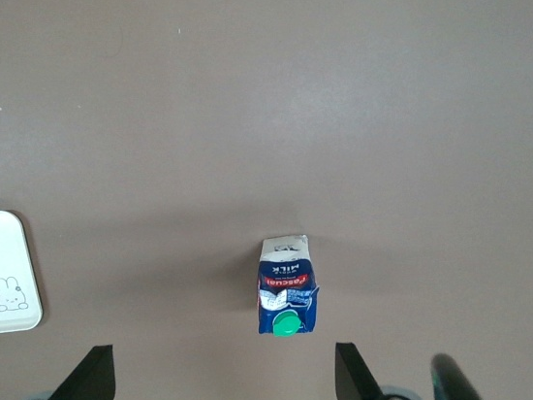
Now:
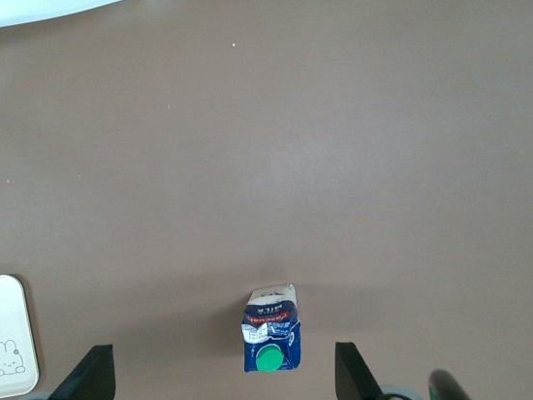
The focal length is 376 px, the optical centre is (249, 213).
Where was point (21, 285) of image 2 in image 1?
[20, 222]
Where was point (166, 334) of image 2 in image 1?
[171, 278]
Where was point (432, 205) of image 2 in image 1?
[462, 158]
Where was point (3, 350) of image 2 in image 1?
[5, 287]
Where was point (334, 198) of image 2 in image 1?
[357, 145]
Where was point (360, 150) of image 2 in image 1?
[390, 93]
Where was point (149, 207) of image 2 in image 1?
[156, 145]
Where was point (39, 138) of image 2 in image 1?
[33, 61]
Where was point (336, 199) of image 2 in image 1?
[359, 146]
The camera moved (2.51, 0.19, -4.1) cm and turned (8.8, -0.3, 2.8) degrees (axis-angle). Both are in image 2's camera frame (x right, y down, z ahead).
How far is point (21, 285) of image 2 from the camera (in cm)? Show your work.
Match in image 1: (20, 222)
Lens distortion: small
Corrected for the turn = (20, 222) rotated by (-8.8, 0.3, -2.8) degrees = (21, 292)
Parallax in y = 292 − 285 = 7 px, too small to triangulate
Depth ≈ 67.2 cm
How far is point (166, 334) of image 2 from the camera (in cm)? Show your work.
Match in image 1: (171, 278)
Lens distortion: small
Corrected for the turn = (171, 278) rotated by (-8.8, 0.3, -2.8) degrees = (175, 343)
Parallax in x = 175 − 166 = 9 px, too small to triangulate
Depth ≈ 66.5 cm
